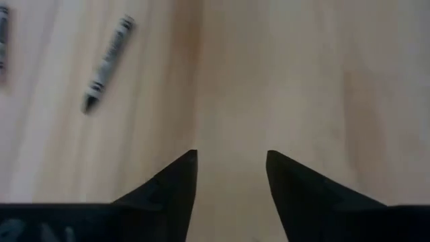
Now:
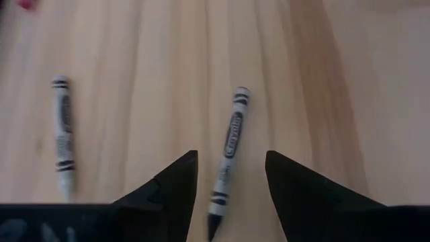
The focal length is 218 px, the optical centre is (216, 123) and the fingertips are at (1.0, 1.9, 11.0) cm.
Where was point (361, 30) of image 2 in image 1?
out of view
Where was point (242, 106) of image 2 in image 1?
[125, 29]
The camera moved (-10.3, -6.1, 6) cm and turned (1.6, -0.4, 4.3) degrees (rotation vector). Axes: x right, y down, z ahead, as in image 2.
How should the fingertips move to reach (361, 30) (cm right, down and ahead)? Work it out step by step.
In image 1: out of view, so can't triangulate
Depth ≈ 14.5 cm
Right of the camera = (x - centre x) * depth / focal length = (361 - 216) * 14.5 / 218 = 9.6 cm
Down from the camera = (y - centre y) * depth / focal length = (30 - 123) * 14.5 / 218 = -6.2 cm
From the fingertips = (right, down, depth) - fingertips = (9.6, -6.2, 14.5) - (1.0, 1.9, 11.0) = (8.6, -8.1, 3.5) cm
Would the fingertips close on that exact spot? no
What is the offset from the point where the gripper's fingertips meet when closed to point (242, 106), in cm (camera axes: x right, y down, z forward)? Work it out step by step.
In image 1: (125, 29)
Lens distortion: small
Corrected for the turn = (125, 29) rotated by (-1.6, 0.4, -4.3) degrees = (121, 43)
Shift in x = 121 - 242 = -121 px
Pixels from centre = 121 - 216 = -95 px
Depth = (focal length * move right - pixels from centre * move ahead) / shift = (218 * (-10.3) - (-95) * 6) / (-121) = (-2245.4 - (-570)) / (-121) = -1675.4 / (-121) = 13.8 cm
Right of the camera = (x - centre x) * depth / focal length = (242 - 216) * 13.8 / 218 = 1.6 cm
Down from the camera = (y - centre y) * depth / focal length = (106 - 123) * 13.8 / 218 = -1.1 cm
From the fingertips = (right, down, depth) - fingertips = (1.6, -1.1, 13.8) - (1.0, 1.9, 11.0) = (0.6, -3.0, 2.8) cm
Would the fingertips close on that exact spot? no
